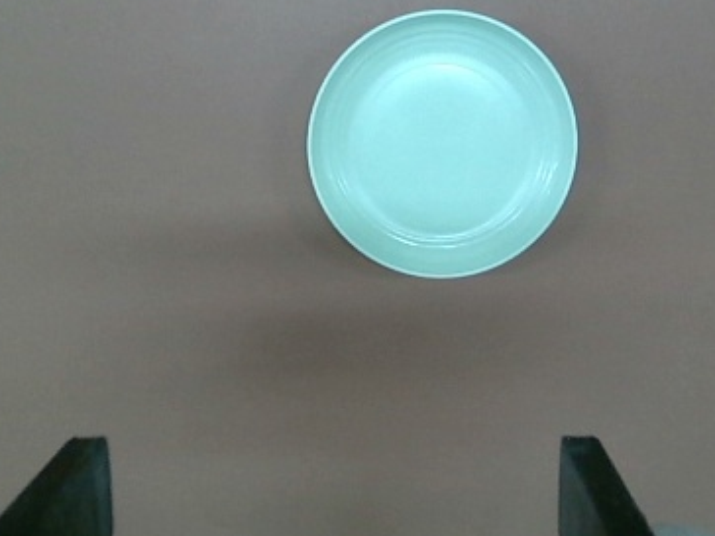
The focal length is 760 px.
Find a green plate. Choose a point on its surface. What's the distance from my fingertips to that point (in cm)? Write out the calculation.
Where the fingertips would meet: at (337, 453), depth ≈ 16.4 cm
Green plate: at (442, 142), depth ≈ 57.6 cm
Ahead = object depth - fingertip depth = 57.6 - 16.4 = 41.2 cm
Right of the fingertips ≈ 5.4 cm
Down from the fingertips ≈ -8.0 cm
Total distance = √(ahead² + right² + down²) = √(41.2² + 5.4² + (-8.0)²) = 42.3 cm
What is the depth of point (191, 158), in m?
0.581
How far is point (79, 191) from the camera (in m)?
0.583
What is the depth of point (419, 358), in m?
0.605
